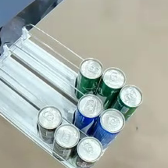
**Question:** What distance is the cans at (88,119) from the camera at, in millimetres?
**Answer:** I'd estimate 563 millimetres.

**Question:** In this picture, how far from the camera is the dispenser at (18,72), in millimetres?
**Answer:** 735 millimetres from the camera.

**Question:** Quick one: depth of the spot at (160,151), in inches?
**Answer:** Close to 27.4 inches.

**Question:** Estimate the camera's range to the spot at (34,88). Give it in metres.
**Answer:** Somewhere near 0.719 metres.

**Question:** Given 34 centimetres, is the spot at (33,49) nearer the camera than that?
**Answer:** no

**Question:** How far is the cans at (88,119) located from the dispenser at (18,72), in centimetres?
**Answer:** Around 27.2 centimetres.

